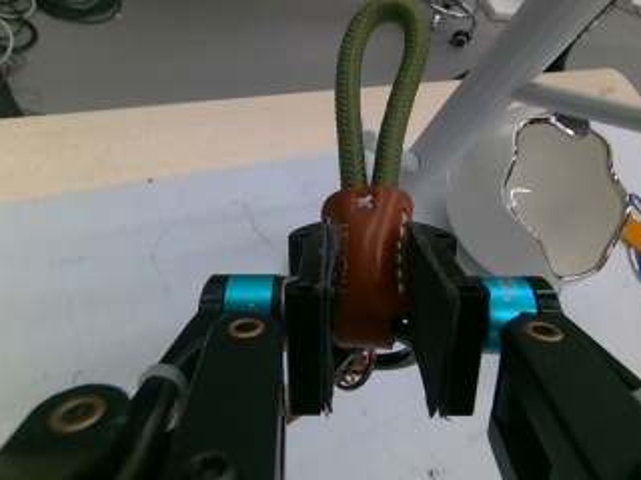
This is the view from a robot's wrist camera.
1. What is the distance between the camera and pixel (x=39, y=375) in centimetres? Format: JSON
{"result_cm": 23.2}
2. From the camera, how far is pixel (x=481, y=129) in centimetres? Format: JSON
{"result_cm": 16.9}
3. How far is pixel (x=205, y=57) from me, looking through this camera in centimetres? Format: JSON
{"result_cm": 124.7}
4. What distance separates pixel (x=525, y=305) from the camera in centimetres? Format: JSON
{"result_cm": 7.7}
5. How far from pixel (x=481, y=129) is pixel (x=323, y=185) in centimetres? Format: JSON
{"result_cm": 19.0}
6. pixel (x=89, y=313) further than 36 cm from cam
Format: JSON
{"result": false}
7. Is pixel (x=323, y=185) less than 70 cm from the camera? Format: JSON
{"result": true}
